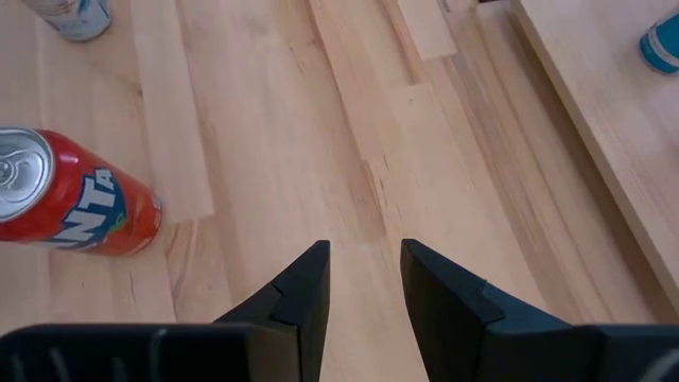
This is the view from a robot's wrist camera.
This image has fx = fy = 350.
Question: Switching sharp focus from the red can located at <76, 207> to the white can located at <79, 17>, should the focus distance move nearer or farther?
Answer: farther

Question: Left or right: which direction should I push the silver lid located at <27, 157> to close its gap with the photo's centre line?
Answer: right

Question: Is `depth(the white can located at <79, 17>) - depth(the red can located at <76, 207>)` negative or positive?
Answer: positive

Question: Would cropping away the right half of the photo leave the silver lid located at <27, 157> in it?
Answer: yes

Question: To slide the white can located at <79, 17> away from the centre of the photo, which side of it should you push on, right or left?
Answer: right

